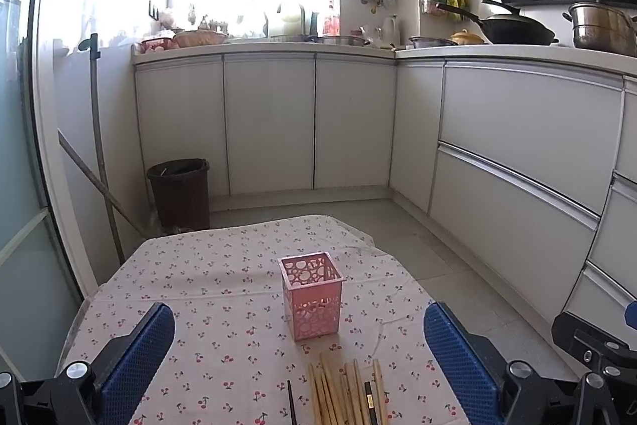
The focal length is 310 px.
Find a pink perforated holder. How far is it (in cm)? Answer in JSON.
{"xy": [312, 295], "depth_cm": 39.4}
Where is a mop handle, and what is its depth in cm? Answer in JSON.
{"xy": [101, 154], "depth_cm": 67.6}
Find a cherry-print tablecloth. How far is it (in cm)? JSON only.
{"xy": [211, 294], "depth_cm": 51.7}
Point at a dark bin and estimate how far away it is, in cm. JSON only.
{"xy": [179, 194], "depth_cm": 109.5}
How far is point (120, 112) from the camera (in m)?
0.996
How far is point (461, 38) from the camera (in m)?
1.208
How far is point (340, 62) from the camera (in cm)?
126.1
